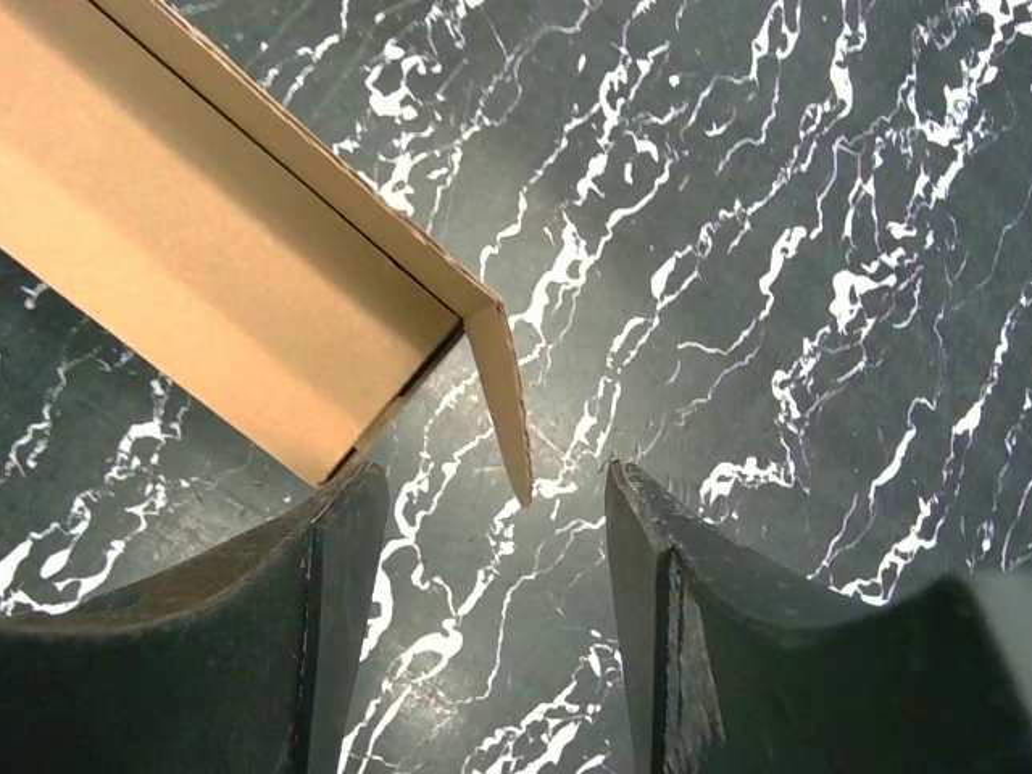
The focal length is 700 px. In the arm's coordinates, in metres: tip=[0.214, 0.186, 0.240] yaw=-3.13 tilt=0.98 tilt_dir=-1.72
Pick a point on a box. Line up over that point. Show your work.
Box: at (63, 112)
Going straight down, the gripper lands at: (408, 464)
Offset right in the picture ≈ -0.098 m
Offset up in the picture ≈ 0.088 m
Picture right, in the arm's axes = (cos(yaw), sin(yaw)) = (cos(-3.13), sin(-3.13)) = (-1.000, -0.012)
Picture up, in the arm's axes = (-sin(yaw), cos(yaw)) = (0.012, -1.000)
Move = offset right × picture right + offset up × picture up = -0.098 × (-1.000, -0.012) + 0.088 × (0.012, -1.000) = (0.099, -0.087) m
Goal = tip + move = (0.214, 0.186) + (0.099, -0.087) = (0.313, 0.099) m
Length of the move = √(0.099² + (-0.087)²) = 0.132 m
Already lined up (within 0.02 m)? 0.132 ≥ 0.02, so no
